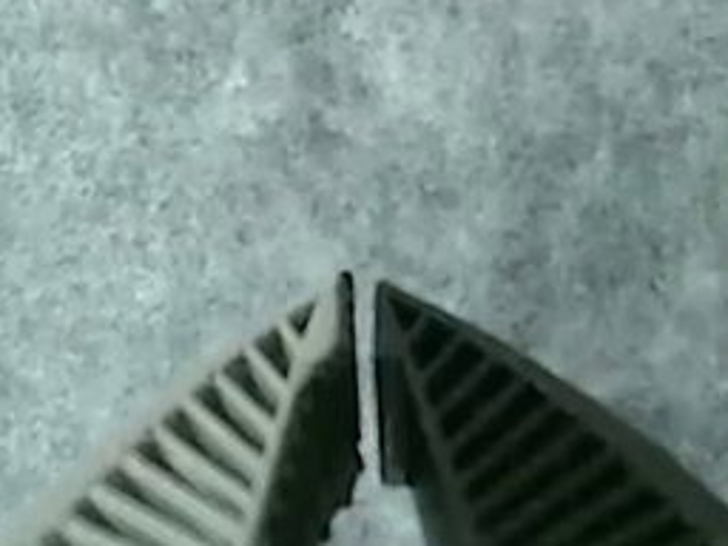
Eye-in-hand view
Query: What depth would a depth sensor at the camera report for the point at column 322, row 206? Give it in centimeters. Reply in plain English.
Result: The point at column 322, row 206 is at a depth of 16.1 centimetres.
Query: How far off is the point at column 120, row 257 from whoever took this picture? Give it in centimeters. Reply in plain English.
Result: Seen from the camera, the point at column 120, row 257 lies at a depth of 17.0 centimetres.
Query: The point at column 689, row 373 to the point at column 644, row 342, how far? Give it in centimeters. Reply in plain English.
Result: The Euclidean distance from the point at column 689, row 373 to the point at column 644, row 342 measures 0.6 centimetres.
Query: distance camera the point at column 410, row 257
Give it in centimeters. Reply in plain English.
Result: The camera sees the point at column 410, row 257 at a depth of 15.8 centimetres.
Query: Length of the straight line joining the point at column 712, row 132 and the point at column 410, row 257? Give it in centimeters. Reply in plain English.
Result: The real-world distance between the point at column 712, row 132 and the point at column 410, row 257 is approximately 3.9 centimetres.
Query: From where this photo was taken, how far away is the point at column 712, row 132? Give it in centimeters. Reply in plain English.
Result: The camera's distance to the point at column 712, row 132 comes out to 14.6 centimetres.
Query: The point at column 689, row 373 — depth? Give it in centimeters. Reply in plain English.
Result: The point at column 689, row 373 has a depth from the camera of 14.7 centimetres.
